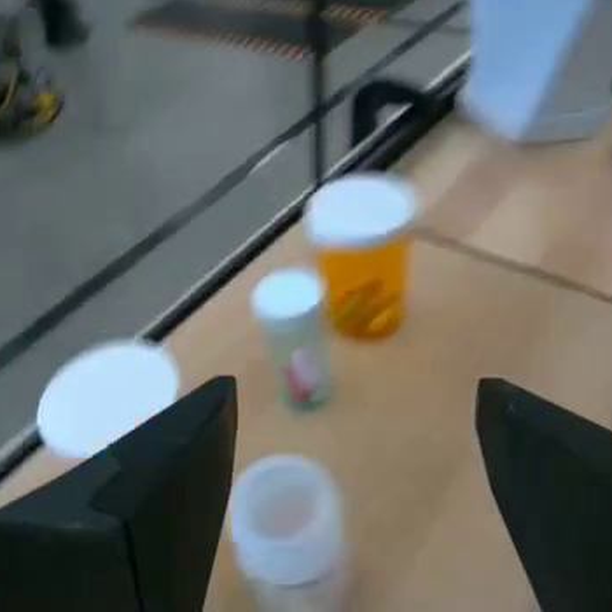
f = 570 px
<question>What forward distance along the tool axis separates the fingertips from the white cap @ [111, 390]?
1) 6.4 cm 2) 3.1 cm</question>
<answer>1)</answer>
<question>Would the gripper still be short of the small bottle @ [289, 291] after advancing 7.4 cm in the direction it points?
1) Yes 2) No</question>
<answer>1)</answer>
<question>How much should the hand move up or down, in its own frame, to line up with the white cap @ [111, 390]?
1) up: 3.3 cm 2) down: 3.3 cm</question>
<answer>2)</answer>
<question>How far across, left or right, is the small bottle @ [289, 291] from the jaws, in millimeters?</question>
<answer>Left: 17 mm.</answer>
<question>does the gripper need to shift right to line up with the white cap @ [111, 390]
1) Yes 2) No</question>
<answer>2)</answer>
